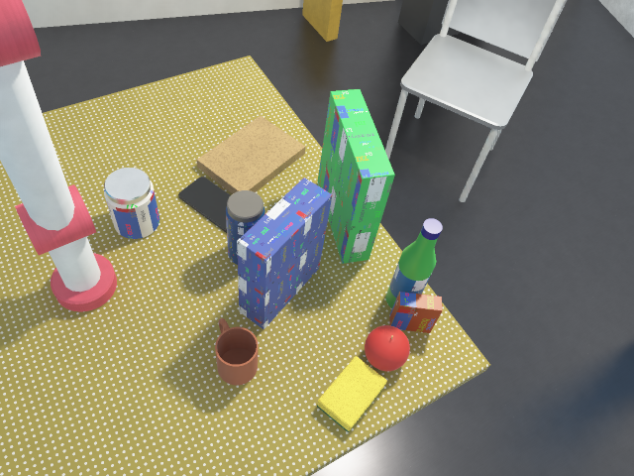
From the lens, the mug located at (236, 353) is about 3.2 feet away.
From the lens, the box located at (251, 157) is about 4.0 feet away.
From the lens, the sponge located at (352, 394) is about 3.1 feet away.
From the lens, the surface at (547, 437) is about 6.3 feet away.
From the lens, the phone located at (207, 200) is about 3.8 feet away.
From the lens, the surface at (275, 311) is about 3.4 feet away.
In this photo, of the surface at (405, 178) and the surface at (236, 149), the more distant one is the surface at (405, 178).
Along the optical axis, the surface at (556, 173) is offset behind the surface at (572, 309) by 1.4 feet.
